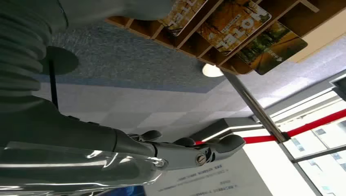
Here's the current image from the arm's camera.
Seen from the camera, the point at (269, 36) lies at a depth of 0.20m.
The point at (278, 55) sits 0.19m from the camera.
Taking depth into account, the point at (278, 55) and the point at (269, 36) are 0.02m apart.
